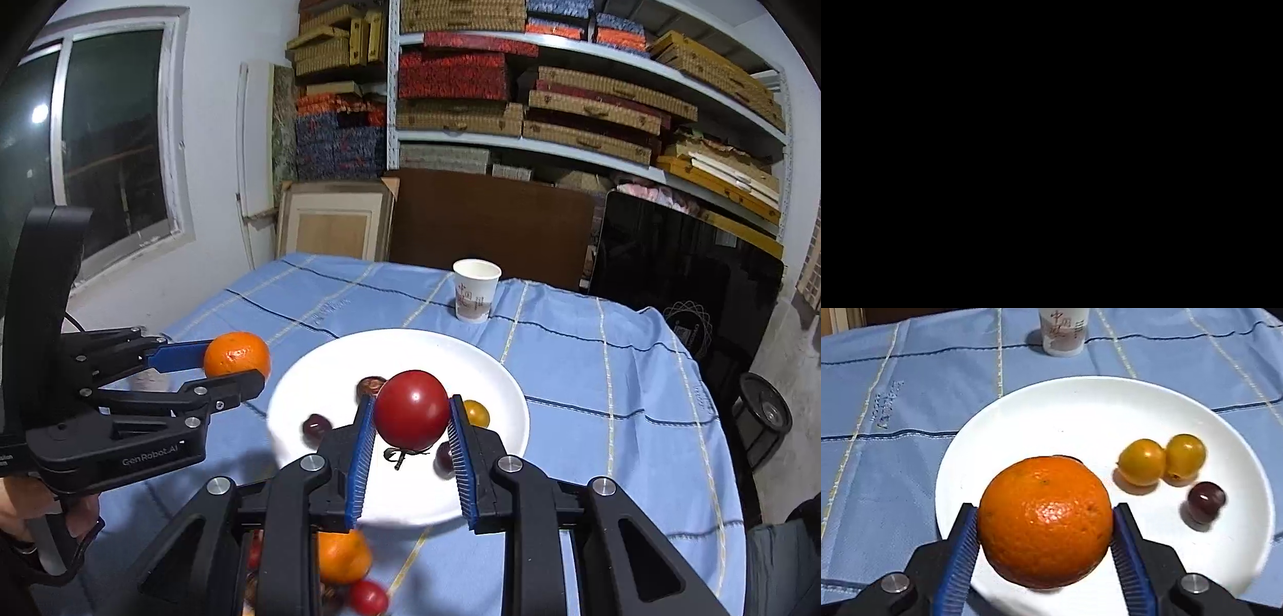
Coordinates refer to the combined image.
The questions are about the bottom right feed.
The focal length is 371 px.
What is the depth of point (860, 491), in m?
0.297
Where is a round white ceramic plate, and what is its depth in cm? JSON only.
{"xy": [1242, 448], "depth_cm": 28.8}
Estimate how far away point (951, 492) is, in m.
0.259
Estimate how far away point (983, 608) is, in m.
0.223
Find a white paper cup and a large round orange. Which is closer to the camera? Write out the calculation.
White paper cup: at (1063, 317), depth ≈ 42.4 cm
Large round orange: at (1046, 523), depth ≈ 10.3 cm
Depths: 10.3 < 42.4
Answer: large round orange
